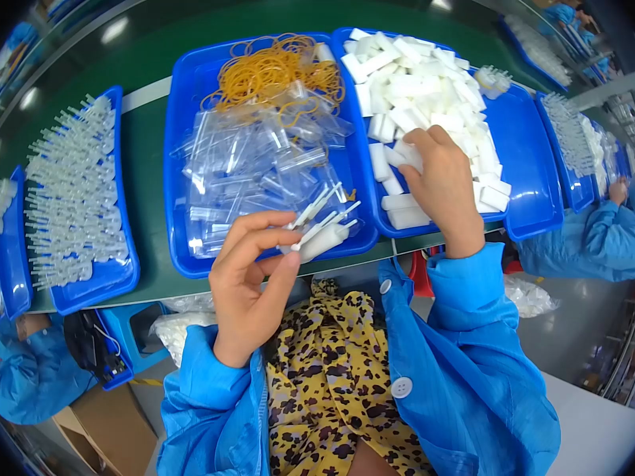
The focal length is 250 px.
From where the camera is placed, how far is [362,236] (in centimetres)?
28.2

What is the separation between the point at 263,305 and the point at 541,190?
57.6cm

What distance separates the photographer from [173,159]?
25.0 centimetres

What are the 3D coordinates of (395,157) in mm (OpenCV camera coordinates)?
(101, -104, 293)

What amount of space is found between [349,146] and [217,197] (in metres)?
0.171

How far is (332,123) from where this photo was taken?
279 millimetres

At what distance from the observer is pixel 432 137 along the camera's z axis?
234 millimetres

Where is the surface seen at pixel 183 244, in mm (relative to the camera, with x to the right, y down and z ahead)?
(-162, 8, 262)

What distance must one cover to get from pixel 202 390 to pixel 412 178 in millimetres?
331

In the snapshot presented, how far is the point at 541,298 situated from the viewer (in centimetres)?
63.9

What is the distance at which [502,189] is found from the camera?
288 mm

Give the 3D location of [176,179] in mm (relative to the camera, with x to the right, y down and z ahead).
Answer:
(-170, -70, 251)

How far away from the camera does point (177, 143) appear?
25.5cm

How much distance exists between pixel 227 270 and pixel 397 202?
20.9 cm

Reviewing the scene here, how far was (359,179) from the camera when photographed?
0.929 feet

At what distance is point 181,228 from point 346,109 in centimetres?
25.4

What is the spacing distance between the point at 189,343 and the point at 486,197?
1.439ft

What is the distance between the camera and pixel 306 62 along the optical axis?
27.2cm
